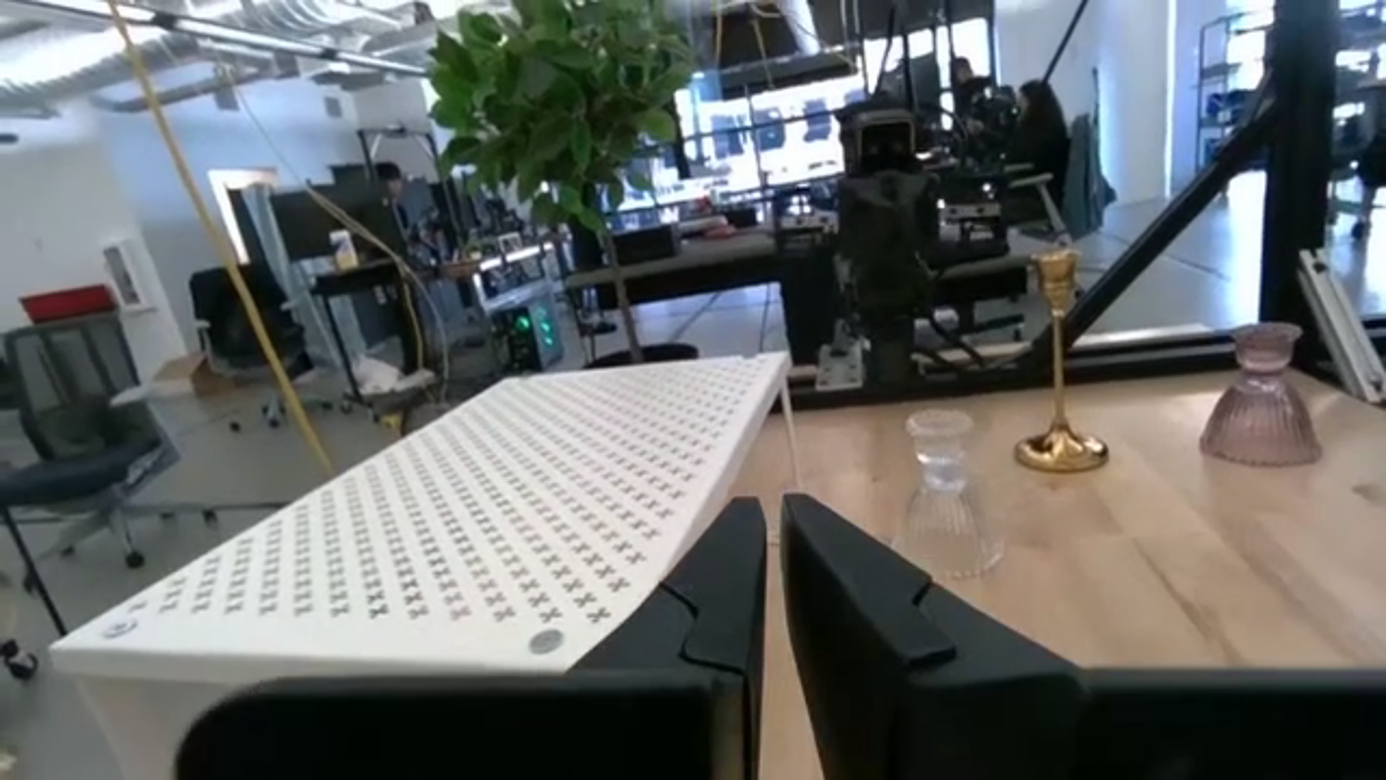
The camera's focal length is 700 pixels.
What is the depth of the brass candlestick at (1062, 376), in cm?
52.3
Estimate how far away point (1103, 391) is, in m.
0.670
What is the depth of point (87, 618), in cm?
244.2
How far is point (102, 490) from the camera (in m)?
2.832
